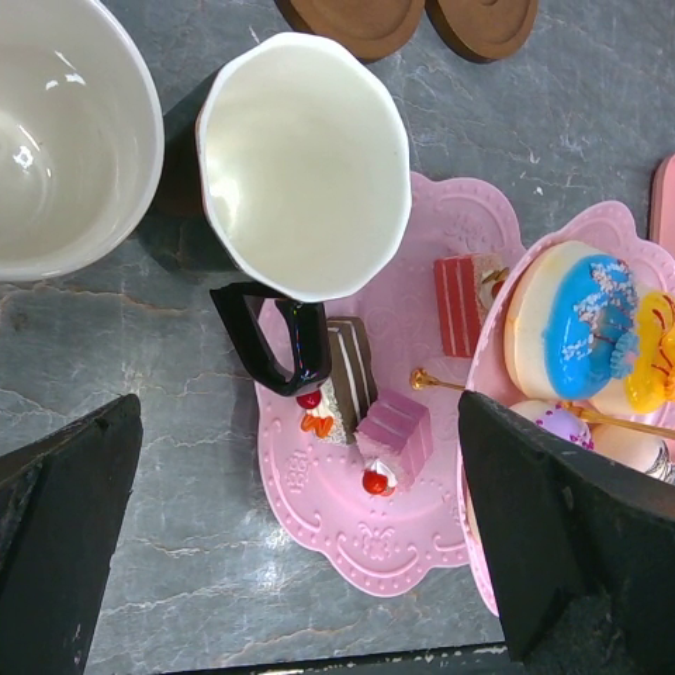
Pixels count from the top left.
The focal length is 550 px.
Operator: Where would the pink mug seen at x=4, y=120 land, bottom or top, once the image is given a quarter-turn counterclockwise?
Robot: bottom
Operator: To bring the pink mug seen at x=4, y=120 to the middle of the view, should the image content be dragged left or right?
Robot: right
